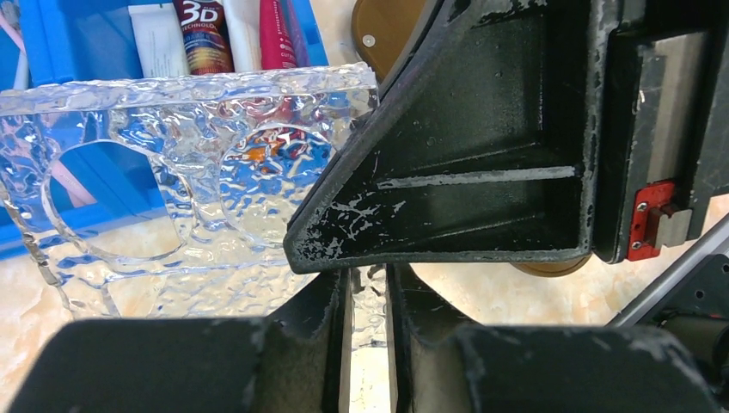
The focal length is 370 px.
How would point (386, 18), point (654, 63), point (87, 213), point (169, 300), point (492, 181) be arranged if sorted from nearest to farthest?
1. point (654, 63)
2. point (492, 181)
3. point (169, 300)
4. point (87, 213)
5. point (386, 18)

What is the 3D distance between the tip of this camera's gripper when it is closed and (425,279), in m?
0.188

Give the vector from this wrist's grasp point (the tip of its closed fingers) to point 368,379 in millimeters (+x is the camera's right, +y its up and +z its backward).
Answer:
(-2, -125, -158)

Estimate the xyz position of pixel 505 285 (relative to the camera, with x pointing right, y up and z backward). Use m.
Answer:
(0.121, -0.071, -0.333)

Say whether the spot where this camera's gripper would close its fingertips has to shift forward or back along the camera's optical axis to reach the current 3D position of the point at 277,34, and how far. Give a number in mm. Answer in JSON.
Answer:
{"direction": "forward", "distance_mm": 137}

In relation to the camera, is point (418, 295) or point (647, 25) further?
point (418, 295)

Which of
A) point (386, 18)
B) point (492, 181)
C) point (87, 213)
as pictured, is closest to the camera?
point (492, 181)

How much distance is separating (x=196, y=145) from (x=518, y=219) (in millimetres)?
88

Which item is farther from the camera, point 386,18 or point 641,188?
point 386,18

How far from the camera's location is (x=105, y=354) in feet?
0.105

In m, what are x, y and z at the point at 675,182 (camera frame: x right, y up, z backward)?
(0.063, 0.005, -0.076)

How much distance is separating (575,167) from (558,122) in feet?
0.036

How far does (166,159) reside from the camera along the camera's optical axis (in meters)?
0.096

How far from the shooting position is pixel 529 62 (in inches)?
3.34

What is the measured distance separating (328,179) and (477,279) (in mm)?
267

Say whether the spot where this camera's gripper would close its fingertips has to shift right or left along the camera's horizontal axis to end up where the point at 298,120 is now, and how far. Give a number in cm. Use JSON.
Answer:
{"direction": "left", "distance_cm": 1.8}

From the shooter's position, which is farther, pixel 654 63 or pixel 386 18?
pixel 386 18

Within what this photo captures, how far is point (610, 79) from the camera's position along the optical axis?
0.236ft

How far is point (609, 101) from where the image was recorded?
7.4 cm

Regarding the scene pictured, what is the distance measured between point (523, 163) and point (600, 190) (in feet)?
0.057

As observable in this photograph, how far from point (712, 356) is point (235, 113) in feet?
1.194

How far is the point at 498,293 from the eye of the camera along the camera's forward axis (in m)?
0.331

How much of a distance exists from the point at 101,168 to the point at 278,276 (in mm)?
173

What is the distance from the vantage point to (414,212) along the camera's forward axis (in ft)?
0.332

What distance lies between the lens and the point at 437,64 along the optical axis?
80 mm

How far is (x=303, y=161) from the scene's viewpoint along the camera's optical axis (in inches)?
3.96

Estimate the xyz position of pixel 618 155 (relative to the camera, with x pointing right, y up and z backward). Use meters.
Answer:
(0.051, 0.010, -0.075)
